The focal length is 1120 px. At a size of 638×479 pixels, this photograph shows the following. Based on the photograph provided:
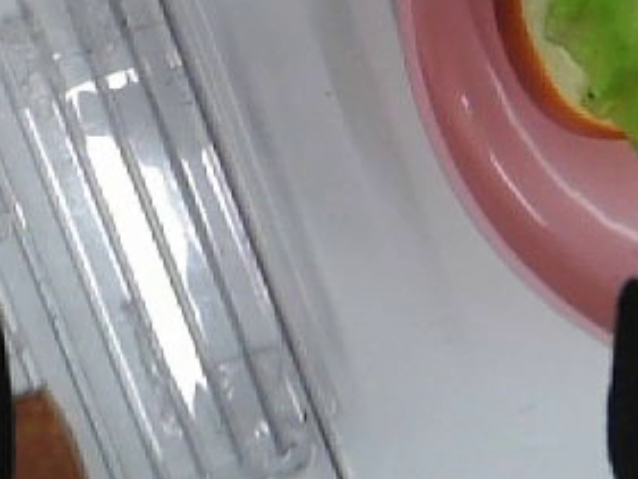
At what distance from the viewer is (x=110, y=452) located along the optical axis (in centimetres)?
31.2

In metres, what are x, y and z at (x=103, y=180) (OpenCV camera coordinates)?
(-0.057, -0.015, 0.296)

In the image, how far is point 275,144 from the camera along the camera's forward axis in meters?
0.297

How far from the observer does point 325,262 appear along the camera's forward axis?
1.004 ft

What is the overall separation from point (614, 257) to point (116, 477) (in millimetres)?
145

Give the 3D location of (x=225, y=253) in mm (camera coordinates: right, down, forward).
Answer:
(-25, 4, 302)

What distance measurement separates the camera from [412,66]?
0.272 metres

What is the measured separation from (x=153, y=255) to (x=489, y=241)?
89 mm

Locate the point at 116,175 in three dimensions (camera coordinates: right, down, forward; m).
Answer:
(-0.053, -0.017, 0.296)

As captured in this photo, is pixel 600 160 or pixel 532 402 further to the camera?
pixel 532 402

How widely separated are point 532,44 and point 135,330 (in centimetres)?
12.9

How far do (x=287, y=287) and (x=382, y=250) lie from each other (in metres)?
0.027

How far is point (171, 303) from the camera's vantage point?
0.305m

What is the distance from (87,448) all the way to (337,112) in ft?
0.367

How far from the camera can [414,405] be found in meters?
0.317

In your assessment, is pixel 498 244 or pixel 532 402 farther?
pixel 532 402

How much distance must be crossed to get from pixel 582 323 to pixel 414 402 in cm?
5.5

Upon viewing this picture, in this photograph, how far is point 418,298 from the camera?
0.311 metres

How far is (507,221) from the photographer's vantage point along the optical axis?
28.9cm

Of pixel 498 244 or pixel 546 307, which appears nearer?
pixel 498 244

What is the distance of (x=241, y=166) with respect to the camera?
29.7 cm
